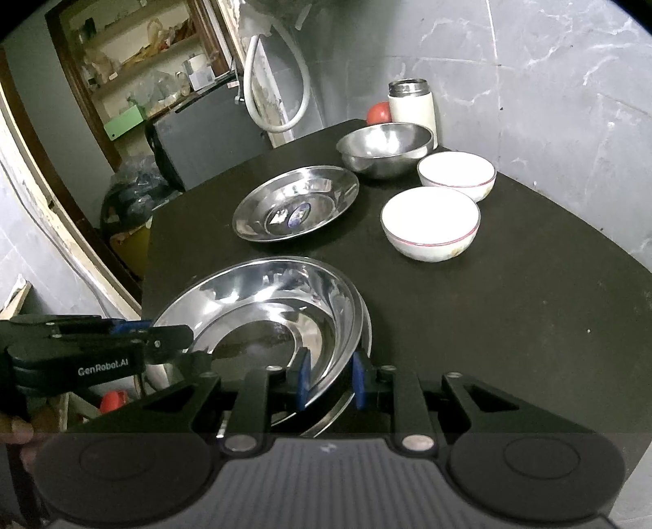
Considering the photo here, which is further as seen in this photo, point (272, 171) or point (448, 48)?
point (272, 171)

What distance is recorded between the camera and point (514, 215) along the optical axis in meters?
0.278

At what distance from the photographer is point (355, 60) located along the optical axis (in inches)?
19.11

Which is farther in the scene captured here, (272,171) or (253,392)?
(272,171)

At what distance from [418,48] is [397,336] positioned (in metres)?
0.408

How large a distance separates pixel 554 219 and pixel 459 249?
14.4cm

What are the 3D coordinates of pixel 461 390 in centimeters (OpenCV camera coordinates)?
(3.6, 3.1, 7.5)

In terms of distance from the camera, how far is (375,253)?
0.952 feet

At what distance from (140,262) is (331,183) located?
1758 millimetres

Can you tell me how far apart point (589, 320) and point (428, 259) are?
0.153 m

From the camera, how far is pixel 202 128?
98.5cm

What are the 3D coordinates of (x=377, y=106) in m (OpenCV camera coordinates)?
(0.077, -0.292, 0.444)

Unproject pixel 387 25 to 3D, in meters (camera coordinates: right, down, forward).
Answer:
(0.088, -0.407, 0.348)

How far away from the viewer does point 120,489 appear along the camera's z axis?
0.033 meters

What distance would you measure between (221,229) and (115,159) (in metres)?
1.821

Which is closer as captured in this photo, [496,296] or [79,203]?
[496,296]

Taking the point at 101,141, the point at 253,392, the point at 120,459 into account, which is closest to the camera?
the point at 120,459

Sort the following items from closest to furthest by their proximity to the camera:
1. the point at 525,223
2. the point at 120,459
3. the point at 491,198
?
the point at 120,459 → the point at 525,223 → the point at 491,198

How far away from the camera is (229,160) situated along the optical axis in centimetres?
112.6

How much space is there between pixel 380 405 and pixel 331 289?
4.49 inches

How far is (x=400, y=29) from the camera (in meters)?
0.333

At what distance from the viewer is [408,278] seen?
0.844ft

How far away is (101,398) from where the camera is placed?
3.068 feet
